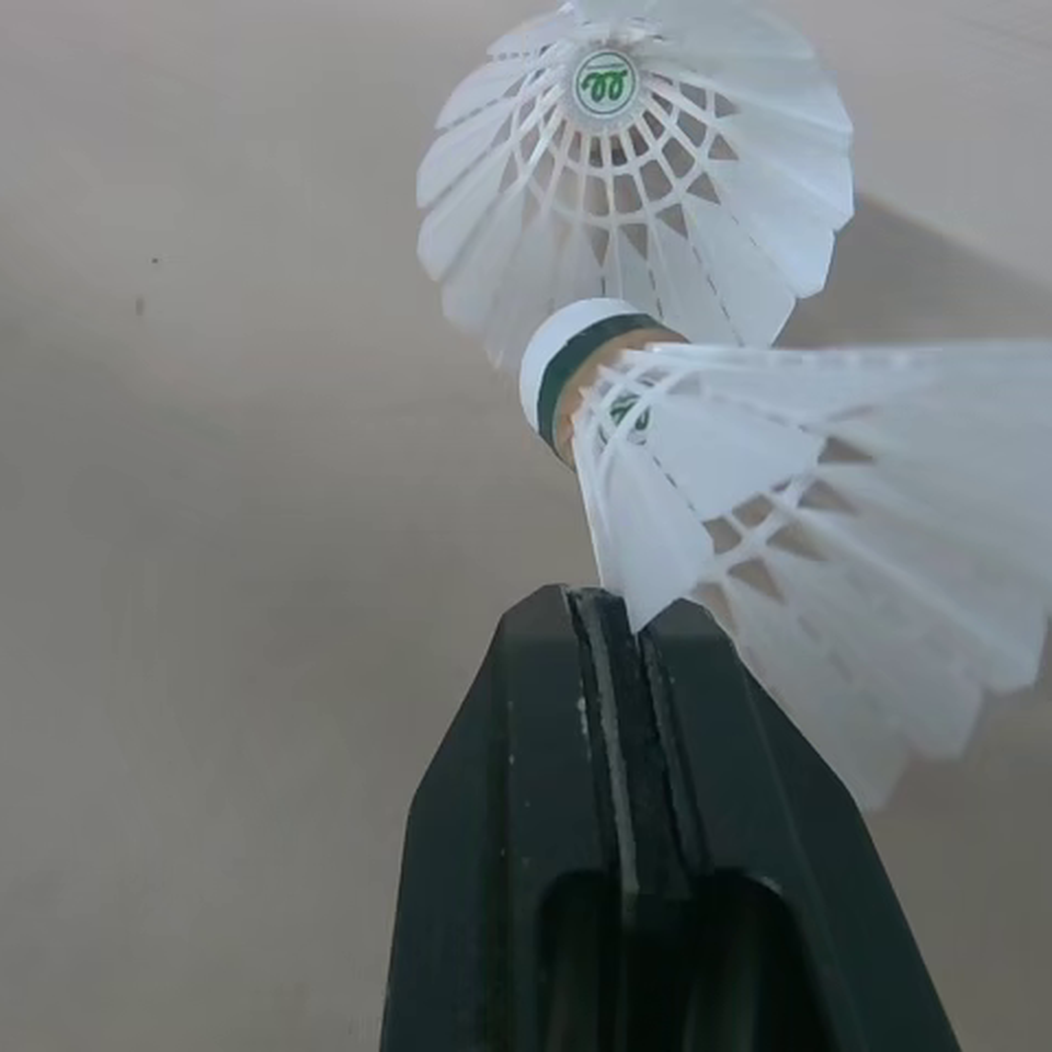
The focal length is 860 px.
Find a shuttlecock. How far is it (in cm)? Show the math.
Pixel: (645, 152)
Edge pixels: (418, 196), (848, 157)
Apparent size = √((848 − 418)² + (196 − 157)²) = 432 px
Actual size ≈ 7.7 cm
Distance from the camera = focal length × actual size / apparent size = 860 × 7.7 / 432 = 15.3 cm
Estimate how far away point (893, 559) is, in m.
0.101
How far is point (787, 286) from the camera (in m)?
0.152
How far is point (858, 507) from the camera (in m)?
0.105
